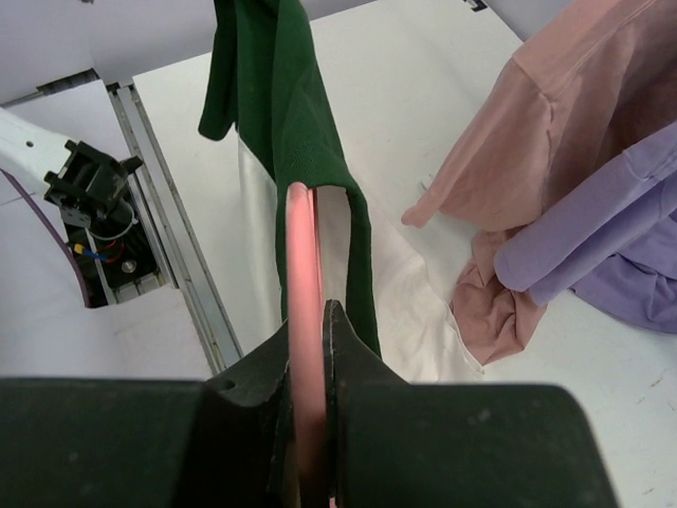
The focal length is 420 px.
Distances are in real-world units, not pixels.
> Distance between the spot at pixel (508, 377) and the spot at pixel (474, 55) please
589 mm
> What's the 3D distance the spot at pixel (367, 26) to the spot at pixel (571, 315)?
637 mm
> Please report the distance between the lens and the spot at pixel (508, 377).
536 mm
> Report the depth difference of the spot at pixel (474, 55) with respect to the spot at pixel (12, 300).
212 mm
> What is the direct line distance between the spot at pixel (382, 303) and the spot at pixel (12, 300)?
508 mm
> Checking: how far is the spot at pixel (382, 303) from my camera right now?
570 mm
